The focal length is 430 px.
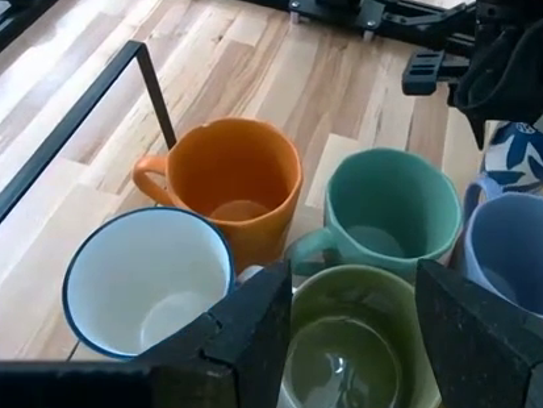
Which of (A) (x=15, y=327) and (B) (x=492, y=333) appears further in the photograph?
(A) (x=15, y=327)

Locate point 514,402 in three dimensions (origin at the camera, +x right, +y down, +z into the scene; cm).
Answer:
(3.6, 3.0, 6.0)

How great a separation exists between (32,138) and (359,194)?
1.189 feet

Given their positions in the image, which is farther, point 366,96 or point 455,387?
point 366,96

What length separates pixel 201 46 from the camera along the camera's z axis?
569 millimetres

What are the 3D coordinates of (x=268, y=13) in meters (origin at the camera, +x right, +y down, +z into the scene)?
(-0.002, -0.272, 0.614)

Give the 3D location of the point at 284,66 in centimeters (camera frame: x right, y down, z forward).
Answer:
(1.9, -17.7, 55.2)

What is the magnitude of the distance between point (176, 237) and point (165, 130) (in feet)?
0.471

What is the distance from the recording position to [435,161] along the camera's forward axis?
1.538 ft

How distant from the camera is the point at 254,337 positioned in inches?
2.63

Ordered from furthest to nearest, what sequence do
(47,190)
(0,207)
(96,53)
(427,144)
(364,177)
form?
(96,53) > (427,144) > (47,190) > (364,177) > (0,207)

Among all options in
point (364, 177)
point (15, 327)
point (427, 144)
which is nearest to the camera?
point (364, 177)

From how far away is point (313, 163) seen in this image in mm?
464

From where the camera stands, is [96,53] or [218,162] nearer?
[218,162]

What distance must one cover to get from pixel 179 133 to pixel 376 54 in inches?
11.33

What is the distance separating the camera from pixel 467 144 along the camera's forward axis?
1.590 ft

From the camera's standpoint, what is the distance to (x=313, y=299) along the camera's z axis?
0.881 ft

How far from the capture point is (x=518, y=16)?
299 mm

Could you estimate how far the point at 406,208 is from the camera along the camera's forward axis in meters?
0.306

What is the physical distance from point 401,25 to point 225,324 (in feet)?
1.974

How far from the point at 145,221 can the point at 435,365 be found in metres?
0.194

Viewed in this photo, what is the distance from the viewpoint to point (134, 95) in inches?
20.41

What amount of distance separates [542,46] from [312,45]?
0.334 m
